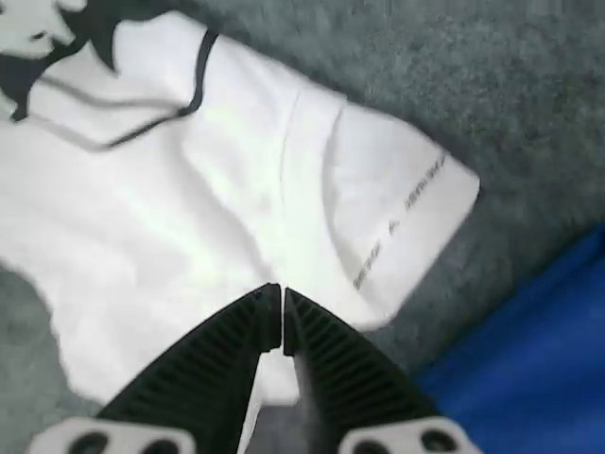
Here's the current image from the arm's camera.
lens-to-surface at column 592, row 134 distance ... 20.5 centimeters.
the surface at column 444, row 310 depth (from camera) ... 23.0 centimeters.
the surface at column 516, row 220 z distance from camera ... 21.6 centimeters.
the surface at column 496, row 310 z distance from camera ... 22.3 centimeters.
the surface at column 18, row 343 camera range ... 22.6 centimeters.
